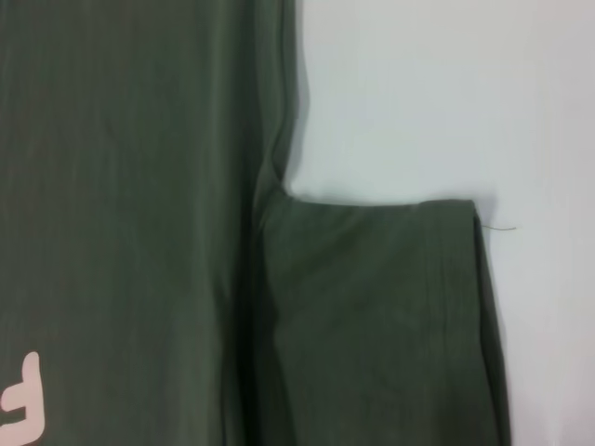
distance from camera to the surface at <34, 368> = 304 mm
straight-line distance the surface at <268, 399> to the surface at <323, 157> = 111 mm
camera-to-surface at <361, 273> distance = 237 mm
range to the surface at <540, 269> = 209 mm
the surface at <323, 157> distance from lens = 263 mm
